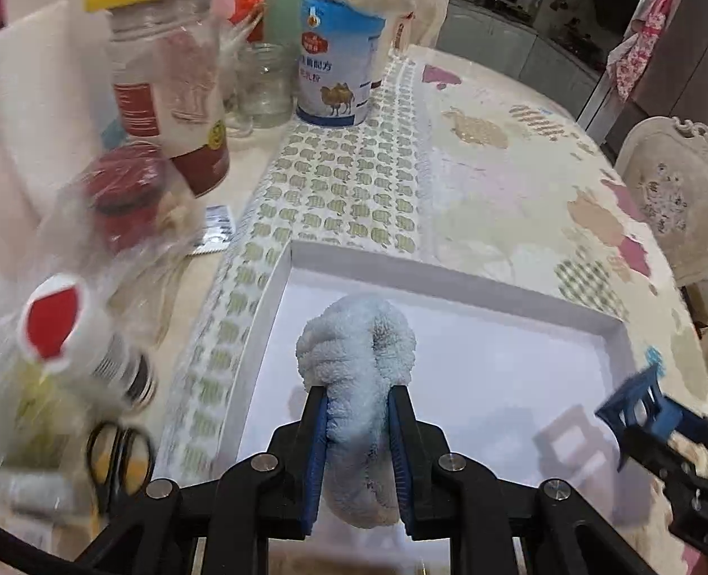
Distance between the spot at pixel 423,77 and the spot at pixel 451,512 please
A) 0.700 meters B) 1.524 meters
A)
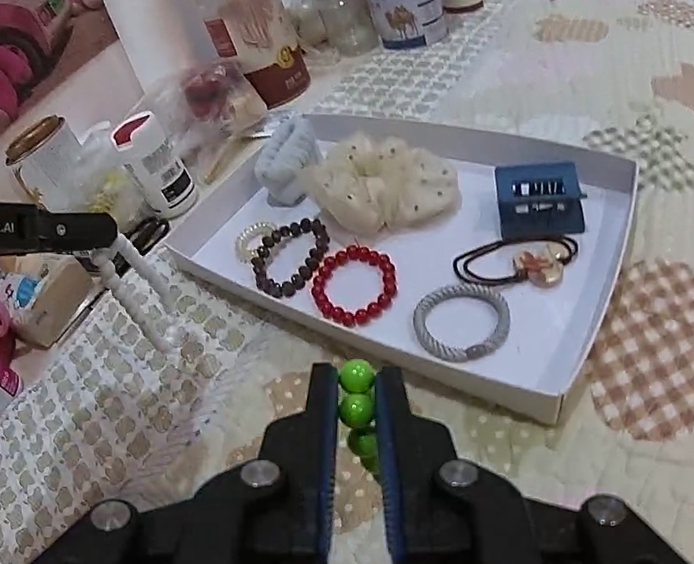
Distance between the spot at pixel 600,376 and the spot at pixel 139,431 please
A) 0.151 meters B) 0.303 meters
B)
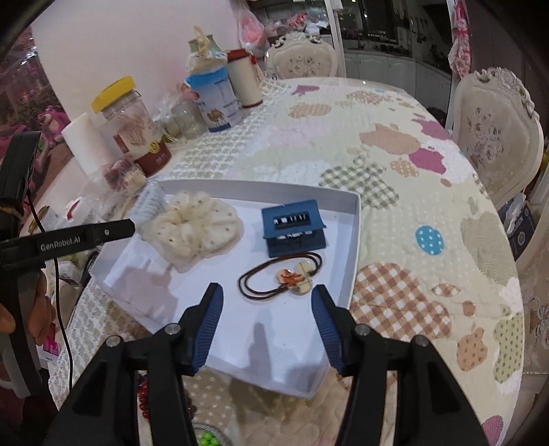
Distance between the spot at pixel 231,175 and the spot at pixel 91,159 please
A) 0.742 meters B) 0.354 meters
B)
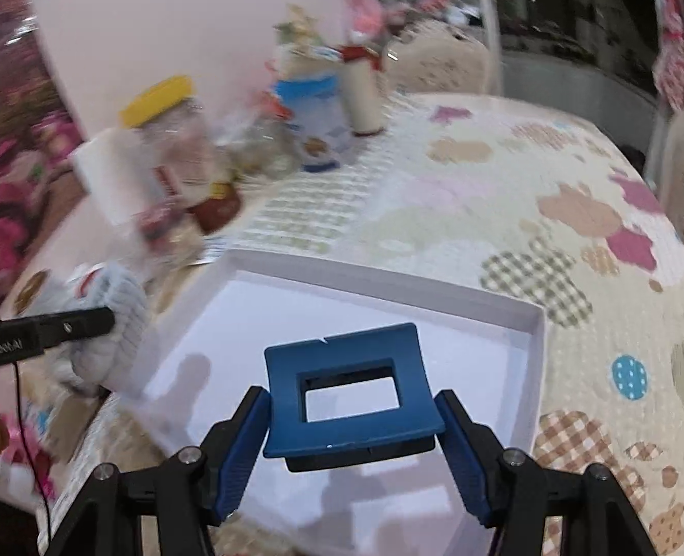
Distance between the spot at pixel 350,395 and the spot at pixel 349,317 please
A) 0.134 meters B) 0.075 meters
B)
